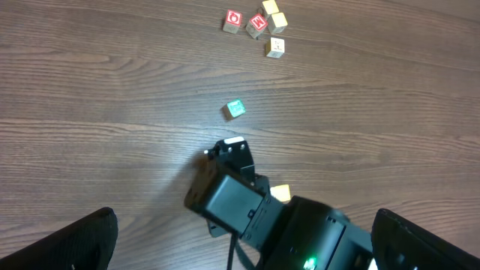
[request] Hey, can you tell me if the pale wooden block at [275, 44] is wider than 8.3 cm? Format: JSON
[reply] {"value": false}
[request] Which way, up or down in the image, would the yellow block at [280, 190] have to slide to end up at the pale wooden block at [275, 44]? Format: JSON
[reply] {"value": "up"}
